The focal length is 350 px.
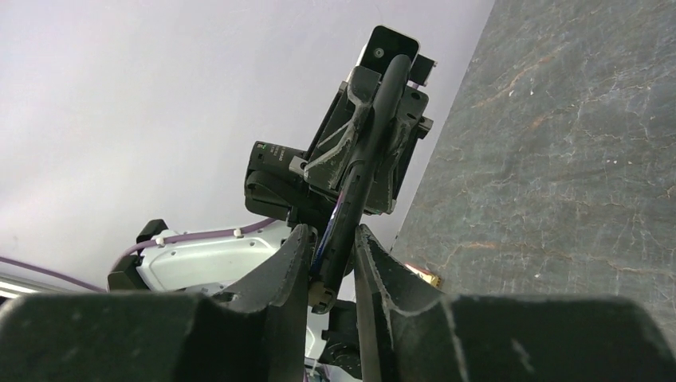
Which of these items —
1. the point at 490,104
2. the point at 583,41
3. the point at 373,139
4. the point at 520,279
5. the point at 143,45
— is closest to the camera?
the point at 373,139

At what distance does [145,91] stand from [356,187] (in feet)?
2.242

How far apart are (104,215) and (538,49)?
0.841 meters

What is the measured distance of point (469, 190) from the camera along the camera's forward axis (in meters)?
0.529

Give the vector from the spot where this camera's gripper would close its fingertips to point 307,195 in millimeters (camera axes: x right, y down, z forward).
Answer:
(-27, -14, 189)

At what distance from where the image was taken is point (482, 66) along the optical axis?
2.054 feet

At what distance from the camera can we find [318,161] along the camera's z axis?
218 mm

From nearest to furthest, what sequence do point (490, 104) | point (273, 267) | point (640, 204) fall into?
point (273, 267), point (640, 204), point (490, 104)

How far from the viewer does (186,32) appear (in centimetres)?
67.1

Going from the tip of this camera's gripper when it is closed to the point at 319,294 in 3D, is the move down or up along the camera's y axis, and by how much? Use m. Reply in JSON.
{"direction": "down", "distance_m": 0.023}

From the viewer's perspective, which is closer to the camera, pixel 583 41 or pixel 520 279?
pixel 520 279

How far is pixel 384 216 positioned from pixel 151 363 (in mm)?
775

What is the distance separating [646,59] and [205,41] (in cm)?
68.0

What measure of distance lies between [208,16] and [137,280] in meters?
0.531

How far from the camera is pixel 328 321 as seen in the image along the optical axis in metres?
0.467

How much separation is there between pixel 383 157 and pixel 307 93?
592 mm

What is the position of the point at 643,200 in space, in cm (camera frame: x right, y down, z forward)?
(25.5, 0.7, 28.3)

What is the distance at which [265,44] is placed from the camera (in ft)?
2.284

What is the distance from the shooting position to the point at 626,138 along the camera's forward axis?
1.038ft

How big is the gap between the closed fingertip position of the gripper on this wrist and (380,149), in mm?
48

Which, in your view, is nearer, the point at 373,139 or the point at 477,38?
the point at 373,139

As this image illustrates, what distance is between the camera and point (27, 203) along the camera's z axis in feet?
2.250

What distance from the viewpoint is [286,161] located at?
32.2cm

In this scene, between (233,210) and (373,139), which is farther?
(233,210)

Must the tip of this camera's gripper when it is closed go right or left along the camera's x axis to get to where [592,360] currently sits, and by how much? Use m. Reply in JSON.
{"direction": "right", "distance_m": 0.024}

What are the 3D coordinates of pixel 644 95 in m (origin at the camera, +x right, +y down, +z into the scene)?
(0.283, -0.089, 0.314)

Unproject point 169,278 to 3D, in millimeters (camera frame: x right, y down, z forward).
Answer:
(-189, 98, 388)
